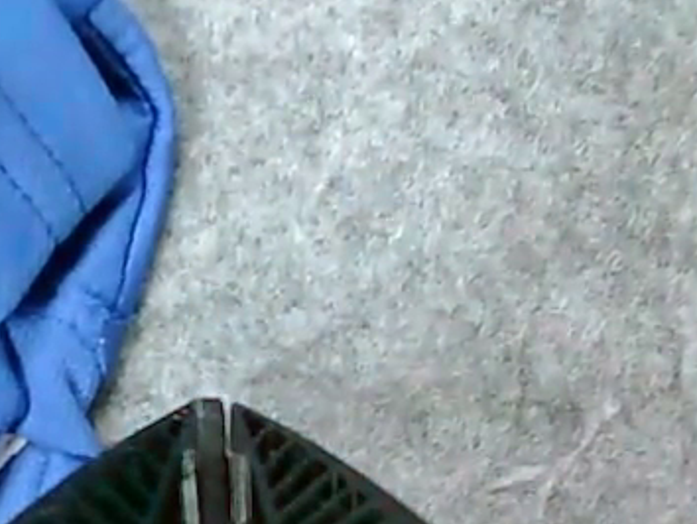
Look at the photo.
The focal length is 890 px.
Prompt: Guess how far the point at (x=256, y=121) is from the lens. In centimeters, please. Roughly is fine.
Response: That's 15 cm.

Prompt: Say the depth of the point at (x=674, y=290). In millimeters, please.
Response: Maybe 166 mm.

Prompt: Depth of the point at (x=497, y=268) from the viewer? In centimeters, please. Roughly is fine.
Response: It's 16 cm away.

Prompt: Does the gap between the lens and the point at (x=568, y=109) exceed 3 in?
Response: Yep

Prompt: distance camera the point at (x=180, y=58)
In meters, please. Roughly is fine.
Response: Somewhere near 0.15 m.

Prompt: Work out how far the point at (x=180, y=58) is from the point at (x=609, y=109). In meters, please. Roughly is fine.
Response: Roughly 0.07 m in a straight line.

